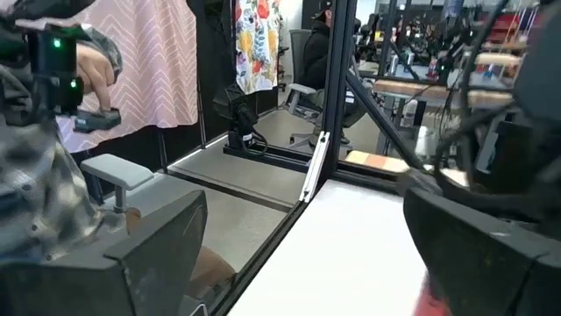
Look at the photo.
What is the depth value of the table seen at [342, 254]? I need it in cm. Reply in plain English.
The estimated depth of the table seen at [342, 254] from the camera is 42.6 cm.
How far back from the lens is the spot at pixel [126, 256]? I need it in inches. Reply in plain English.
The depth of the spot at pixel [126, 256] is 2.4 in.
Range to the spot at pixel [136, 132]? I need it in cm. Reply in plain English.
The estimated depth of the spot at pixel [136, 132] from the camera is 211.6 cm.
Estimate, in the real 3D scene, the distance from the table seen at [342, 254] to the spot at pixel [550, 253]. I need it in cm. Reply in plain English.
The straight-line distance between the table seen at [342, 254] and the spot at pixel [550, 253] is 38.8 cm.
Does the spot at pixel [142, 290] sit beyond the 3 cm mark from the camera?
yes
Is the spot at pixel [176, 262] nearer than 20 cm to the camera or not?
yes
